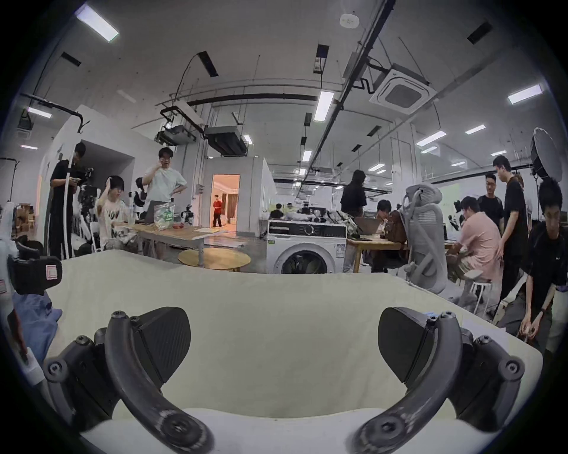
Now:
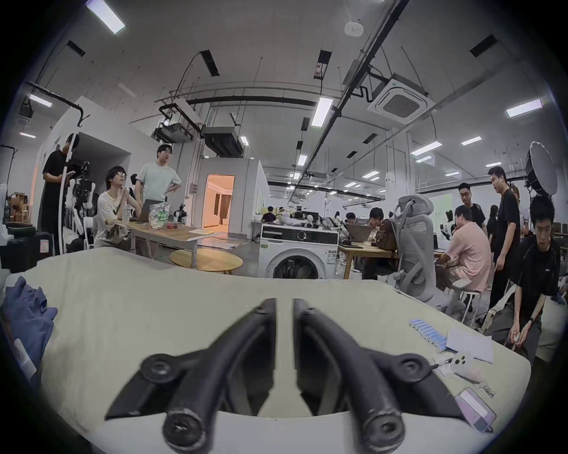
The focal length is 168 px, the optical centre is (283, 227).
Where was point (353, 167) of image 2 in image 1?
[359, 161]
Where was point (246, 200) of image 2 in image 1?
[253, 198]
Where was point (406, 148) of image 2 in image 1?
[410, 139]
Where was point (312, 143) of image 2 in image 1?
[316, 138]
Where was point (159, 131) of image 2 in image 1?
[162, 134]
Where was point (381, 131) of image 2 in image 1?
[384, 123]
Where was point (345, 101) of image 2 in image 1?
[346, 94]
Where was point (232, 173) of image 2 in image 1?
[238, 172]
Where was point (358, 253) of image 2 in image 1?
[367, 245]
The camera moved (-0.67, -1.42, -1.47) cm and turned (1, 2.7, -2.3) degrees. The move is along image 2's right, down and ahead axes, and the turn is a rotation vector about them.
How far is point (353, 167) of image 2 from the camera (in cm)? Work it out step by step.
Same point in image 1: (359, 161)
Lens distortion: too large to triangulate
Estimated depth ≈ 803.9 cm
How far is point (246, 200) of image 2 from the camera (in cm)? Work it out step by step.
Same point in image 1: (253, 198)
Lens distortion: small
Without the rotation = (253, 198) rotated by (-1, -2.7, 2.3) degrees = (246, 199)
Disparity in y = 199 - 200 = -1 px, too small to triangulate
Estimated depth ≈ 605.9 cm
